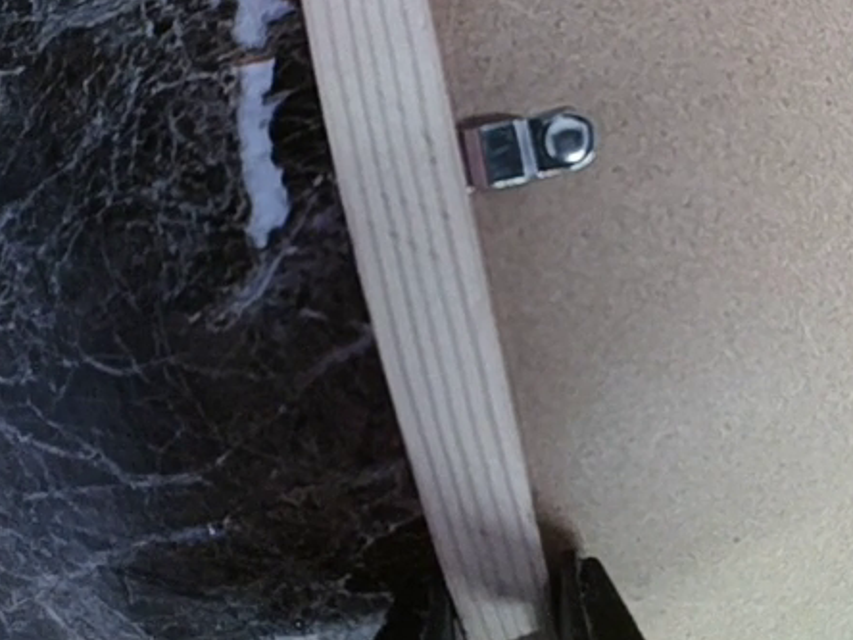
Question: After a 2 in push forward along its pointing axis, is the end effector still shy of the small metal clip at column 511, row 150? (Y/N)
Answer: N.

